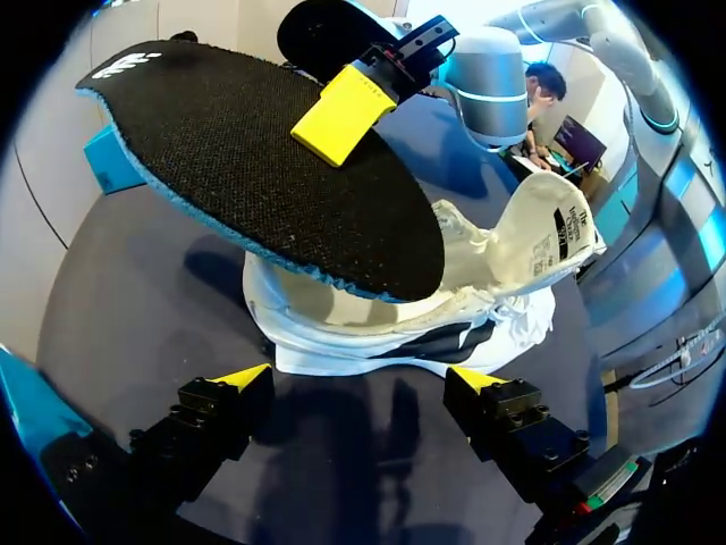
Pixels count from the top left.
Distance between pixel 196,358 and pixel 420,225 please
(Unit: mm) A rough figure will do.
~214 mm
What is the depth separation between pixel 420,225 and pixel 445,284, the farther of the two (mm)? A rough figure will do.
~112 mm
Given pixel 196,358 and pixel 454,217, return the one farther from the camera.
Pixel 196,358
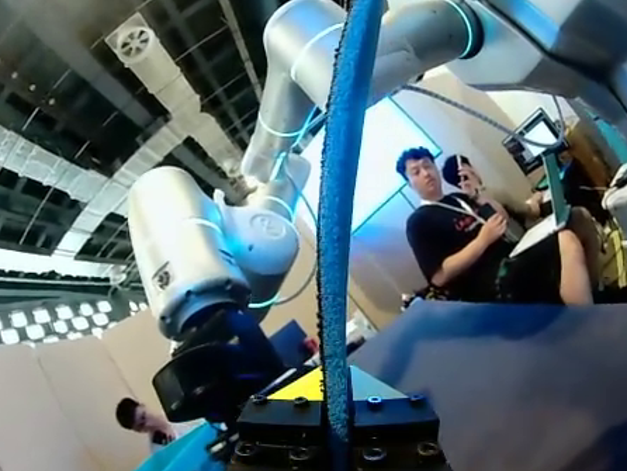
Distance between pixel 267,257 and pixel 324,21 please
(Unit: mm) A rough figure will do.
~310 mm
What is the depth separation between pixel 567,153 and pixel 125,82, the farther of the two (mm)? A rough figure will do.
~1913 mm
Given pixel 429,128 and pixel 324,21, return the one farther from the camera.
Pixel 429,128
